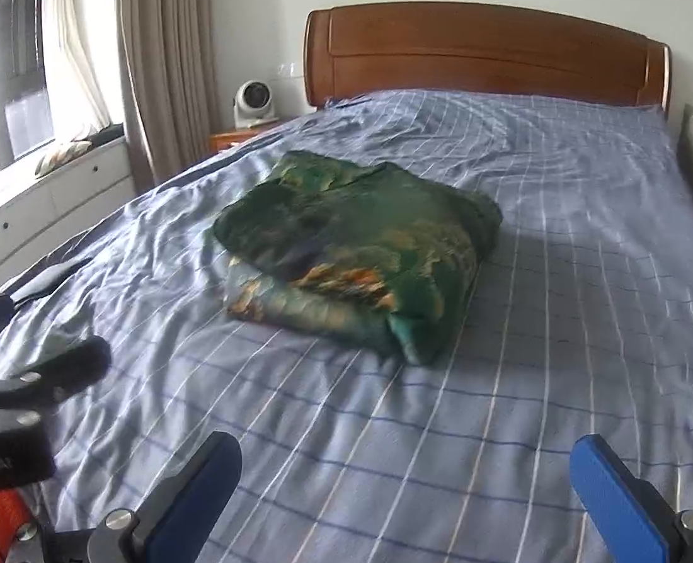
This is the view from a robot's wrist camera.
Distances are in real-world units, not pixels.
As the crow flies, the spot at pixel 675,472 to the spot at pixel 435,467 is 7.1 in.
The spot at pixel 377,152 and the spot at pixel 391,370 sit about 32.1 in from each other.
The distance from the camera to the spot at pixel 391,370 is 12.0 in.
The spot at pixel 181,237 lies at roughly 24.2 in from the camera.
